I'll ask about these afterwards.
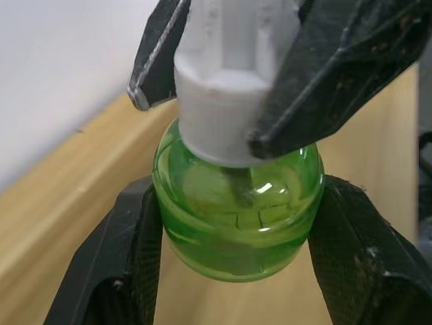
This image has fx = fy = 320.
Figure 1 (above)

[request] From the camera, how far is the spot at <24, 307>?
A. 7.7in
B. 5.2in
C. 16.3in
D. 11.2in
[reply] A.
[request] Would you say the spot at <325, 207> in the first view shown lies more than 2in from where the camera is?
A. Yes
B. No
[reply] A.
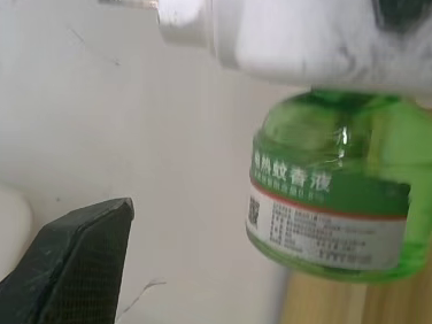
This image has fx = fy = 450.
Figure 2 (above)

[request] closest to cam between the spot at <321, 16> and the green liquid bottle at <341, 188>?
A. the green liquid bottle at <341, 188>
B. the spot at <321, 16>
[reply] B.
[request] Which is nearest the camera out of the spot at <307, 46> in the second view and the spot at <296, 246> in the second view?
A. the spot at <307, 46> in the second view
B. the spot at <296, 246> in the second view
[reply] A.
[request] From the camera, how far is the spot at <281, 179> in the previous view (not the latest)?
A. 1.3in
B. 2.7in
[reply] B.
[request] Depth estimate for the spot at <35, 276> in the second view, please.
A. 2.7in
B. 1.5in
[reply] A.
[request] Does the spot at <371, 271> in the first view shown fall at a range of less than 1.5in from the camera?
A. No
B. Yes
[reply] A.
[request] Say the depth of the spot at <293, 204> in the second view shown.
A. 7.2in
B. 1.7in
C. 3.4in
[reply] C.
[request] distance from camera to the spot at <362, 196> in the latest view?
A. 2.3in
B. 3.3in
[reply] B.
